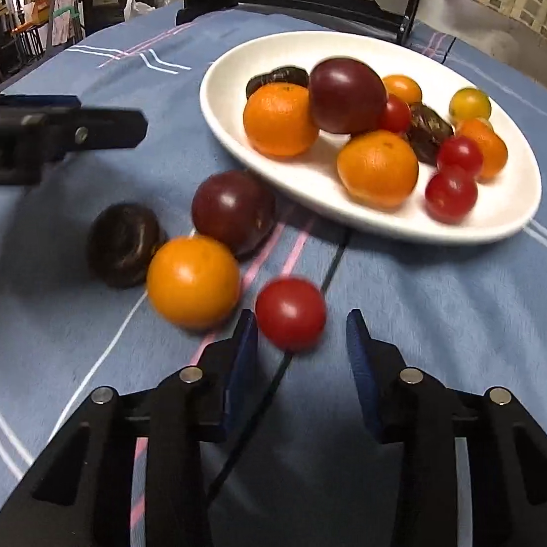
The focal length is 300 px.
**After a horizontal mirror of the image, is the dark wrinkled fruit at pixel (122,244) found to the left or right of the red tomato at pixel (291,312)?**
Right.

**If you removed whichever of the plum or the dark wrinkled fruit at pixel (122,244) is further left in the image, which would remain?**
The plum.

